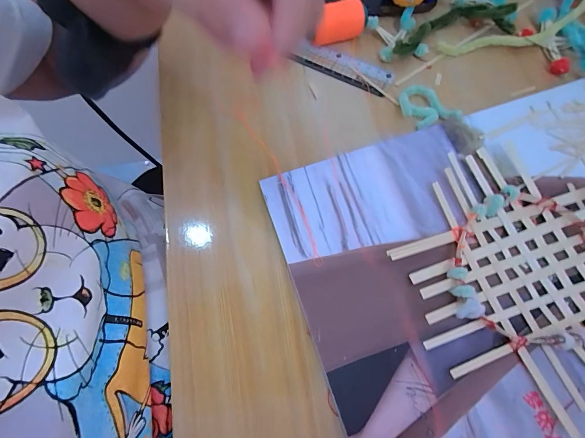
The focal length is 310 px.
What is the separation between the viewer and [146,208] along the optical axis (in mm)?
273

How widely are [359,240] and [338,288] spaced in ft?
0.126

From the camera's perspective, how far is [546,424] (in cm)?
18.8

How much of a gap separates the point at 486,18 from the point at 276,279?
0.309 m

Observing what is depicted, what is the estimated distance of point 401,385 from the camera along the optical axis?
0.645 ft

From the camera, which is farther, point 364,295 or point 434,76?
point 434,76

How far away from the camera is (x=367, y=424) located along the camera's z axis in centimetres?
18.8

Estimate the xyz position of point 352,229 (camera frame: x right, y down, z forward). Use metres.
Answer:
(0.044, 0.008, 0.230)

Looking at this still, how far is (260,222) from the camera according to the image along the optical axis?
24.1 centimetres

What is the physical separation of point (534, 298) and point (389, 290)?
0.097 m

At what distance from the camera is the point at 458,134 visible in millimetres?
253

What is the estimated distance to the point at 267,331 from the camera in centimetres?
21.2

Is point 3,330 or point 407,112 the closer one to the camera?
point 3,330

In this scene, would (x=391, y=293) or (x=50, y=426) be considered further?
(x=391, y=293)

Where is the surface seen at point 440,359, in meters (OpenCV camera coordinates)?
(0.095, 0.090, 0.201)

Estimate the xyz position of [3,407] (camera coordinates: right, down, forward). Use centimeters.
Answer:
(-11.7, 7.7, 12.7)

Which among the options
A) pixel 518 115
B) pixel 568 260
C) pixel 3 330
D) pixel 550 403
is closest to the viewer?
pixel 3 330

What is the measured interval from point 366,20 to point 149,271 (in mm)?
291

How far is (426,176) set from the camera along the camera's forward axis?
0.244 m

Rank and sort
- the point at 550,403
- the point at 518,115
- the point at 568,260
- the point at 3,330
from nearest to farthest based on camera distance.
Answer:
the point at 3,330, the point at 550,403, the point at 568,260, the point at 518,115

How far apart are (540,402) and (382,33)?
31.2 cm

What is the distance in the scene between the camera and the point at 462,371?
0.636 feet

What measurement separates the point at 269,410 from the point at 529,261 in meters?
0.203
